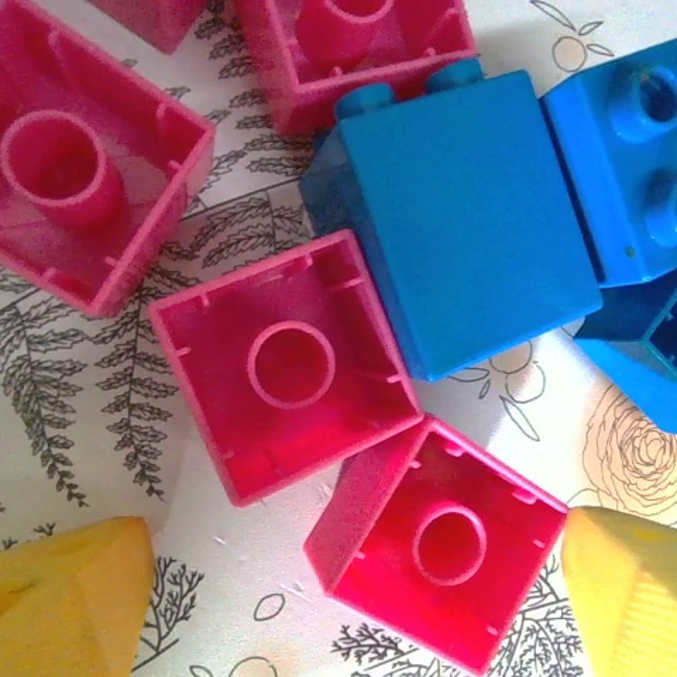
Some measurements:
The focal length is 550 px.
Prompt: If the pink lego at (433, 539) is handed over to where the blue lego at (674, 165) sits, which way does it travel in the image, left or right?
Response: Right.

Prompt: Would cropping away the left half of this picture keep the magenta-pink lego at (35, 151) in view?
Response: No.

Prompt: If the pink lego at (433, 539) were stacked directly on top of the magenta-pink lego at (35, 151), which way would the pink lego at (433, 539) have to shift sideways in the image: right or left?
Response: Left.

Prompt: Which way must the camera pan, right or left, for the blue lego at (674, 165) to leave the frame without ever passing the middle?
Response: Left.

